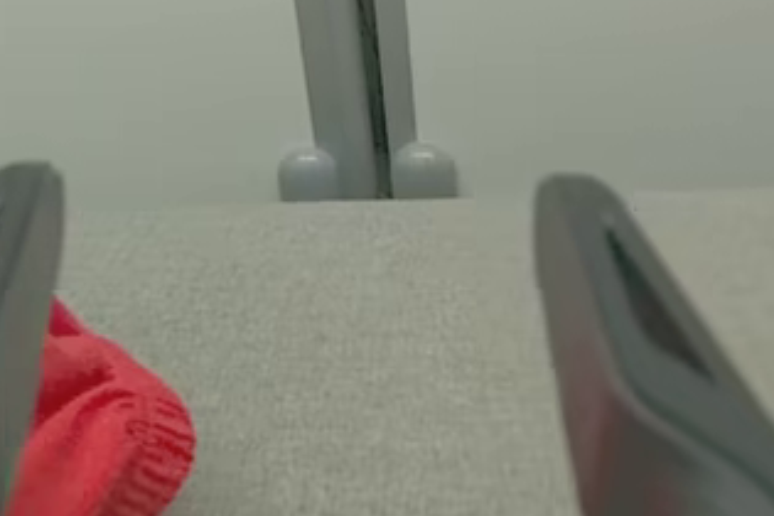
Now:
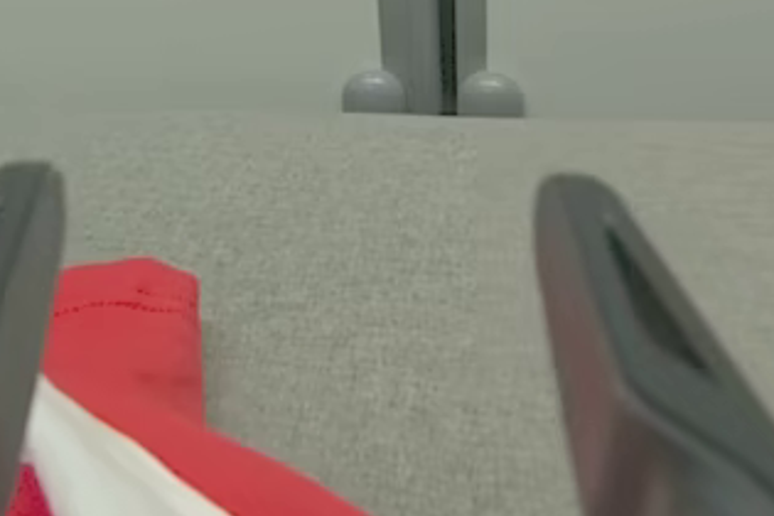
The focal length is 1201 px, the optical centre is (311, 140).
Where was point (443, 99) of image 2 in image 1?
[376, 173]
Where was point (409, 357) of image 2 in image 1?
[319, 458]
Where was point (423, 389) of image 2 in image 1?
[333, 490]
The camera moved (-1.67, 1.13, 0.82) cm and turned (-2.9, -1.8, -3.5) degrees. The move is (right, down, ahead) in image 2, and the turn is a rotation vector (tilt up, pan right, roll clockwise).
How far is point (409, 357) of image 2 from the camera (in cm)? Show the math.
Same point in image 1: (319, 458)
Lens distortion: small
Without the rotation = (319, 458) rotated by (2.9, 1.8, 3.5) degrees = (339, 395)
Shift in x = 339 − 409 = -70 px
Pixels from centre = 339 − 311 = 28 px
Depth = (focal length × move right − pixels from centre × move ahead) / shift = (1201 × (-1.67) − 28 × 0.82) / (-70) = (-2005.67 − 22.96) / (-70) = -2028.63 / (-70) = 29.0 cm
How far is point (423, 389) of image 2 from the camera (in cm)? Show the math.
Same point in image 1: (333, 490)
Lens distortion: small
Without the rotation = (333, 490) rotated by (2.9, 1.8, 3.5) degrees = (351, 427)
Shift in x = 351 − 423 = -72 px
Pixels from centre = 351 − 311 = 40 px
Depth = (focal length × move right − pixels from centre × move ahead) / shift = (1201 × (-1.67) − 40 × 0.82) / (-72) = (-2005.67 − 32.8) / (-72) = -2038.47 / (-72) = 28.3 cm
